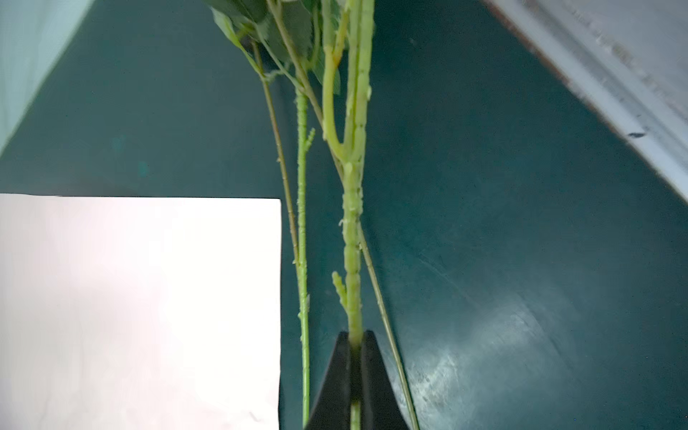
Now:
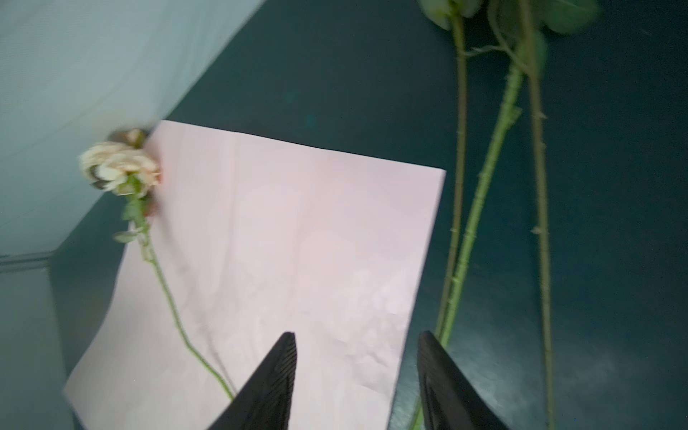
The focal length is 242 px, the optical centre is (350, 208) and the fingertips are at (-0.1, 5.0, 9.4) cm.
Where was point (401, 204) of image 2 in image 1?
[243, 247]
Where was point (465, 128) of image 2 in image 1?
[282, 155]
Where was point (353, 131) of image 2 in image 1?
[189, 172]
